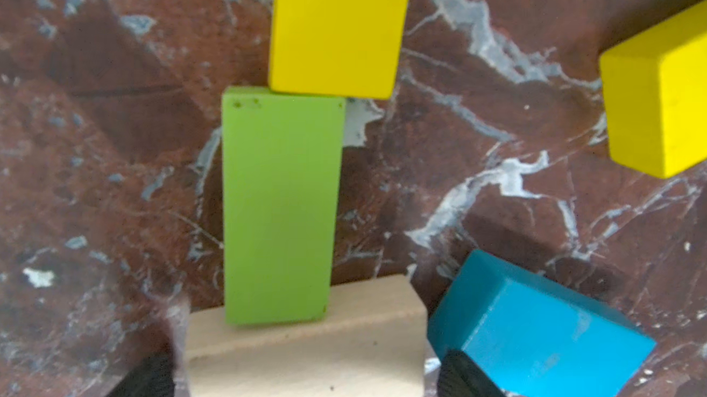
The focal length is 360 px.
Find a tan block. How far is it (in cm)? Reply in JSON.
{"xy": [304, 364], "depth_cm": 8.9}
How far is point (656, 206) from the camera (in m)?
0.11
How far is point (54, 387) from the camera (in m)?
0.10
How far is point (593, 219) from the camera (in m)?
0.11
